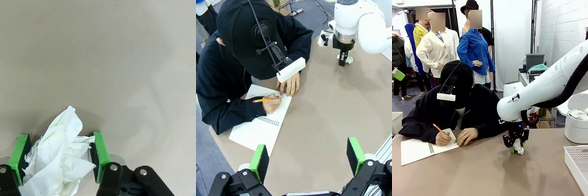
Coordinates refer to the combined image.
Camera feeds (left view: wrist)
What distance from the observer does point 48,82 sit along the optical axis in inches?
4.68

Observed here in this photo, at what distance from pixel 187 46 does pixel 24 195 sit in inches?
6.29

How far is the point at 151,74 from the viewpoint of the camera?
13.2 cm

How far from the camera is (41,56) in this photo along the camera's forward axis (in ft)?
0.358

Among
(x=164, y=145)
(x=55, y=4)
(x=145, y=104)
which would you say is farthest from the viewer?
(x=164, y=145)

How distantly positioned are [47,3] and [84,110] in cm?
7.8

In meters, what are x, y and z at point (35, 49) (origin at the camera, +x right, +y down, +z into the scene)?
(-0.038, -0.030, 0.106)

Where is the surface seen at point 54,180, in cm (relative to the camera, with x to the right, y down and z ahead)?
(-2.9, 5.8, 12.0)

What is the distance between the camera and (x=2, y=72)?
0.353ft

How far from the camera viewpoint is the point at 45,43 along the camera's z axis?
0.346 ft

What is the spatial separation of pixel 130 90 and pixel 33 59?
72 mm

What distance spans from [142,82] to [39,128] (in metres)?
0.086

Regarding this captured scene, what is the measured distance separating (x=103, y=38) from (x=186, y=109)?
0.102 metres

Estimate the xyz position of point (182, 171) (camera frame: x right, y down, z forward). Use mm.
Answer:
(114, 97, 216)

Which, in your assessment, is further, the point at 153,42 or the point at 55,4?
the point at 153,42

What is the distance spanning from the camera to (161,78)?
0.135 metres

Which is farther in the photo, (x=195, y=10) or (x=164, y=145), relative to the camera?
(x=164, y=145)

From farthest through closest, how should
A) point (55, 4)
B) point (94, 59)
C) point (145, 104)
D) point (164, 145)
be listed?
point (164, 145) → point (145, 104) → point (94, 59) → point (55, 4)

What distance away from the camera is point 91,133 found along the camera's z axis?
0.148 meters

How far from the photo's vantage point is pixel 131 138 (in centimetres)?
16.0

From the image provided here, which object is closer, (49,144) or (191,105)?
(49,144)

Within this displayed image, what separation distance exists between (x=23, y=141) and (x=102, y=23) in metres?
0.097

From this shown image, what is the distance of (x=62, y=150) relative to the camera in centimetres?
12.0
